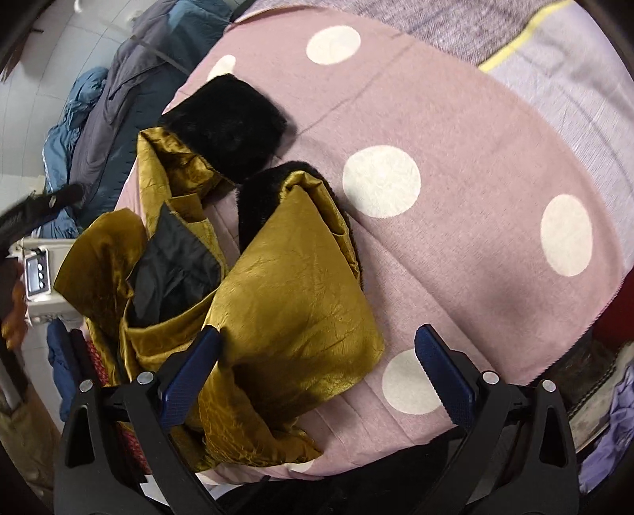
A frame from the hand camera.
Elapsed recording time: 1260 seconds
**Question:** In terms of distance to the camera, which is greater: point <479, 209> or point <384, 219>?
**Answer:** point <384, 219>

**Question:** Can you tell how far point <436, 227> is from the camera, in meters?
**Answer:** 0.152 m

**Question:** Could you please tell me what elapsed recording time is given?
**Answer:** 1260 seconds

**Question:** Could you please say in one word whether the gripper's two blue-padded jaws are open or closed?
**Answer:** Open

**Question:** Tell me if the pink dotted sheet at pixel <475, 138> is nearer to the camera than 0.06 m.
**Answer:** no

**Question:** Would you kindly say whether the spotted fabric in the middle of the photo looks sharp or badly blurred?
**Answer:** Fairly sharp

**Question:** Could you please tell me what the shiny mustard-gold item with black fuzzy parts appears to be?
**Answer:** A satin-like garment or cloth

